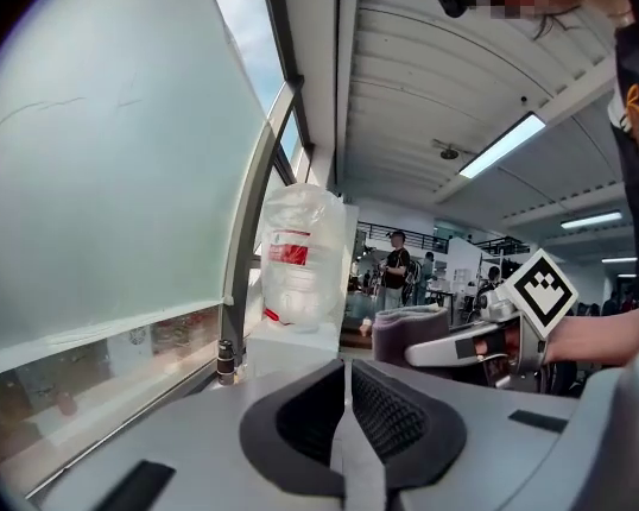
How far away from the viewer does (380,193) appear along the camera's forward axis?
3.214 m

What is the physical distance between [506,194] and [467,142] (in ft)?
4.933

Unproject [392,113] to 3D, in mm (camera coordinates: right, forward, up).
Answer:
(753, 1632, 1612)

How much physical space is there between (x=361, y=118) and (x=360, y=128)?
181 millimetres

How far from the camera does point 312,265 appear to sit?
54.2 cm

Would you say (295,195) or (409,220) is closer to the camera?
(295,195)

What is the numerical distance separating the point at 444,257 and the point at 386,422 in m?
4.290

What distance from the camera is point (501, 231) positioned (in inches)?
108.36

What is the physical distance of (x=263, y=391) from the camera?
0.066 m

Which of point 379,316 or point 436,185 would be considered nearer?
point 379,316

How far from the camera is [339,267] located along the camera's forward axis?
1.969 ft

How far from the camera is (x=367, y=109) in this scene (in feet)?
5.540

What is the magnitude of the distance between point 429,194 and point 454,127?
1.754m

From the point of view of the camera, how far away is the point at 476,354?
0.121 m

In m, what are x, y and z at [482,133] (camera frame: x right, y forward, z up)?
(1.786, 1.348, 1.468)

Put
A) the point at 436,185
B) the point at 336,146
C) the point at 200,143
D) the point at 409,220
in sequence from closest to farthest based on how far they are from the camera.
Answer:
the point at 200,143 → the point at 336,146 → the point at 436,185 → the point at 409,220

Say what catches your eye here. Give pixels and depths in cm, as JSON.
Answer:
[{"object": "bottle", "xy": [301, 271], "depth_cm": 53.5}]

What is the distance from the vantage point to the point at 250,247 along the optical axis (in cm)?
108.8
